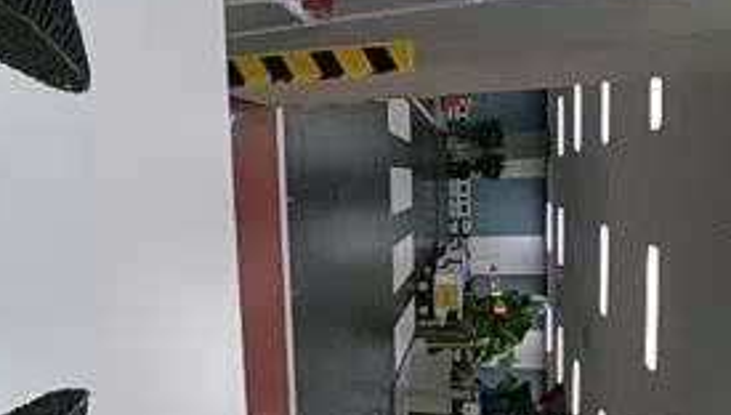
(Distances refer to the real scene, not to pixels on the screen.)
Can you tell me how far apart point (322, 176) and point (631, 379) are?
17.151ft

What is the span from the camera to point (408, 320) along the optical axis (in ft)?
25.630

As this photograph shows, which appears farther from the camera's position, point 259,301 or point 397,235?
point 397,235

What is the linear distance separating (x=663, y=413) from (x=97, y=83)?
663.2cm

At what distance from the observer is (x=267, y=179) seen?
9.335 feet

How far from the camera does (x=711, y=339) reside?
4.625m

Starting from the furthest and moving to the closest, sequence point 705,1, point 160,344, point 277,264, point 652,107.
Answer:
1. point 652,107
2. point 277,264
3. point 705,1
4. point 160,344

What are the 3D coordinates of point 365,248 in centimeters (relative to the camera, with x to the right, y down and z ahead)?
(-1.2, 37.7, 519.6)

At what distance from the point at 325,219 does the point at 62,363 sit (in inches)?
143.67

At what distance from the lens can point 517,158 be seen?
1143.6 centimetres

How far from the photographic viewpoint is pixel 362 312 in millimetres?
5038

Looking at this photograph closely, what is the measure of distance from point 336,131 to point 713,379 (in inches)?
135.68

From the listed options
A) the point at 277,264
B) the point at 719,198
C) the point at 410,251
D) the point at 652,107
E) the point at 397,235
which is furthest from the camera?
the point at 410,251

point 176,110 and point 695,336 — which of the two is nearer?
point 176,110

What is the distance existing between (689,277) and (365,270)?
276.3 centimetres

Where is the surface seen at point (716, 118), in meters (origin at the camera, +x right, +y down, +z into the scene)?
(2.627, -0.662, 4.573)

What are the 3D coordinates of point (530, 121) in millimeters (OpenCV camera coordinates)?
(3084, -1617, 11277)

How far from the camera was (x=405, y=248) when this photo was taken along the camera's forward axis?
7.794m

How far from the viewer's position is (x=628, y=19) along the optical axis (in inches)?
73.60

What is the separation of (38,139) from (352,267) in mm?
4439

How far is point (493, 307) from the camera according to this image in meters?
9.562

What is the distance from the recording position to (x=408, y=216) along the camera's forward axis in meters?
8.039

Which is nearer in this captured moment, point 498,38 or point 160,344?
point 160,344
